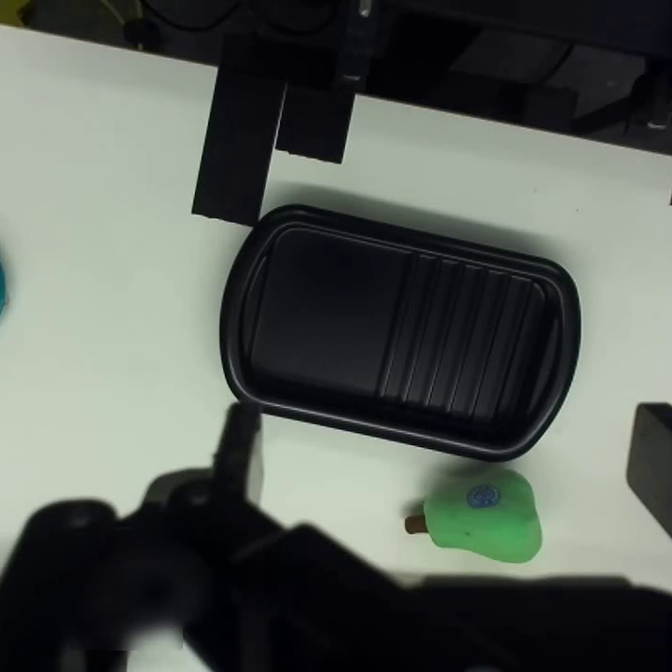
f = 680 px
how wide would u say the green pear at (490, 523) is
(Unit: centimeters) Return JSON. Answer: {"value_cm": 8.4}
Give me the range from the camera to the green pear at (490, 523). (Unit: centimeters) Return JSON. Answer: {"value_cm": 48.9}
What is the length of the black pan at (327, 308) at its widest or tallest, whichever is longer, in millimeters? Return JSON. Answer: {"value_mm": 264}
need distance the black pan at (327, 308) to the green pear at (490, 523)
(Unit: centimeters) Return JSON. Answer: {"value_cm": 19.7}
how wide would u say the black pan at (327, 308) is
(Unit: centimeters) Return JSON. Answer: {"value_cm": 15.8}
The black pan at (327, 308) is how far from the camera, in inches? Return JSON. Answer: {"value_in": 20.7}
